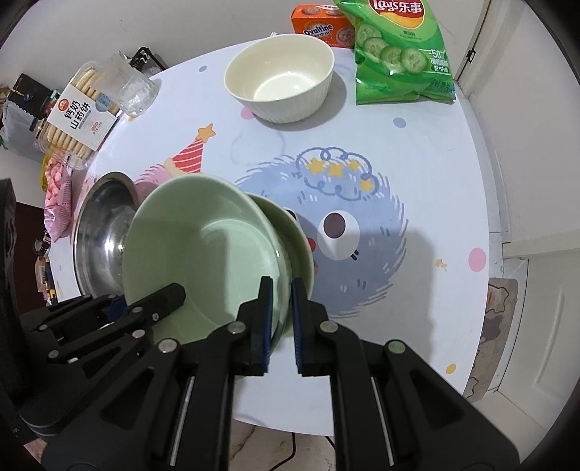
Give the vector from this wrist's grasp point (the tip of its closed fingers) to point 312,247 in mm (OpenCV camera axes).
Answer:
(27, -19, 68)

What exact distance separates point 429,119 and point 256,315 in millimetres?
254

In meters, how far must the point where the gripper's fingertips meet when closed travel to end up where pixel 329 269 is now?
0.074

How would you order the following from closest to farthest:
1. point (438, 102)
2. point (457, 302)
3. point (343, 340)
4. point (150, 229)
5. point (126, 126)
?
point (343, 340), point (150, 229), point (457, 302), point (438, 102), point (126, 126)

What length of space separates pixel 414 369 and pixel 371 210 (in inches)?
6.13

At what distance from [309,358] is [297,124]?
218 millimetres

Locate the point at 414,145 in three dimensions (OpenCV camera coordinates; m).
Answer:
(0.136, -0.085, 0.186)

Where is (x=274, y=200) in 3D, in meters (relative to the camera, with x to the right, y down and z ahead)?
(-0.006, -0.027, 0.212)

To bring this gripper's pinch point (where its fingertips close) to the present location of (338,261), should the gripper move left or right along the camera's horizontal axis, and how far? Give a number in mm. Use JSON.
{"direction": "right", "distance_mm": 49}

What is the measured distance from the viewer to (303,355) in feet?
0.222

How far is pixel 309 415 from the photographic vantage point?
17.0 cm

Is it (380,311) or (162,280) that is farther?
(380,311)

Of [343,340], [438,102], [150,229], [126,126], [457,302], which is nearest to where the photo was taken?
[343,340]

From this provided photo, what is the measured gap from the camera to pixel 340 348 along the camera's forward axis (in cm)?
6.5

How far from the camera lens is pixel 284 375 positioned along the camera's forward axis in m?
0.184

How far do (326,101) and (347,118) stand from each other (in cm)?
3.3

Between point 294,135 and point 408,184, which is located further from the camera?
point 294,135

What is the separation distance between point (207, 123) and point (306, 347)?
27.1 cm

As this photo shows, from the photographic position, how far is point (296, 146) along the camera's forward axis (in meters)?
0.215

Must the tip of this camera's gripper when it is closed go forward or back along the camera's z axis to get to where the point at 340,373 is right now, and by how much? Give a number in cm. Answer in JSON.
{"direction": "back", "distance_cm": 7.5}

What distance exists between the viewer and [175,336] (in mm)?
128

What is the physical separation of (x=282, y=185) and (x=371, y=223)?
91mm

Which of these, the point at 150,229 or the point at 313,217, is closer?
the point at 150,229

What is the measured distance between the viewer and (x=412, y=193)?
7.15 inches

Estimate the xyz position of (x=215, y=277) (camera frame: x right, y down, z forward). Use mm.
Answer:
(-48, 36, 154)

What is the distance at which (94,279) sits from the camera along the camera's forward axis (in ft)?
0.743

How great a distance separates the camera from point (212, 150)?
0.240 m
